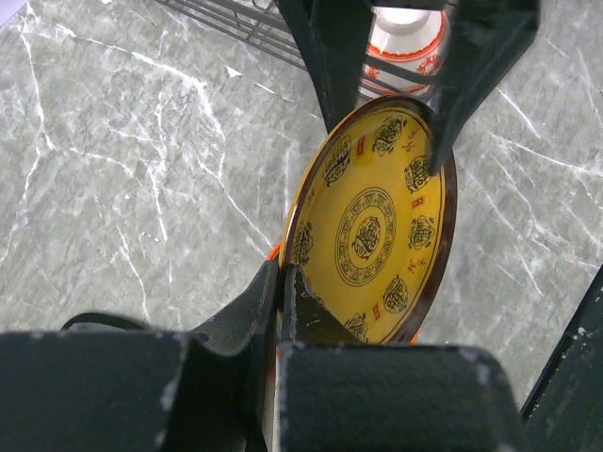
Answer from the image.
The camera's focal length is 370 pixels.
Tell me which of the spot at <210, 338> and the spot at <64, 19> sits nearer to the lens.

The spot at <210, 338>

What's the camera's distance to the spot at <308, 232>? I need it in mm.

Approximately 164 mm

Can you tell me whether the spot at <257, 183> or the spot at <318, 202> is closer to the camera?

The spot at <318, 202>

